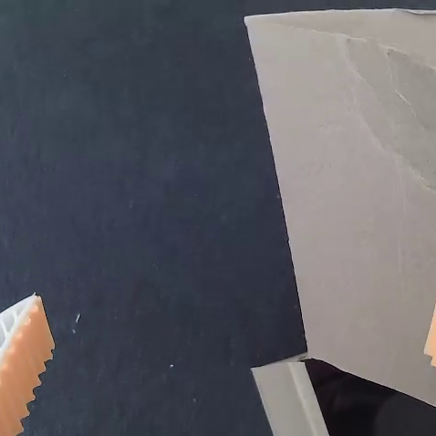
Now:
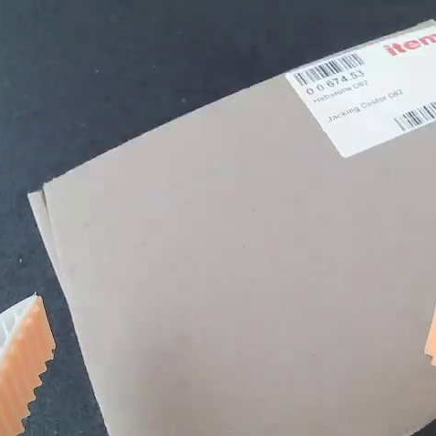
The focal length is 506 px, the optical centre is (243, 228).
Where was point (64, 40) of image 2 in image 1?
[248, 156]
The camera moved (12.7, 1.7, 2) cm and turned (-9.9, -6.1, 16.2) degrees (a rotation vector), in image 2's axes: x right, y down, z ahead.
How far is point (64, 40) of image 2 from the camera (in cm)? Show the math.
Match in image 1: (248, 156)
Lens distortion: too large to triangulate
Estimated depth: about 27.7 cm
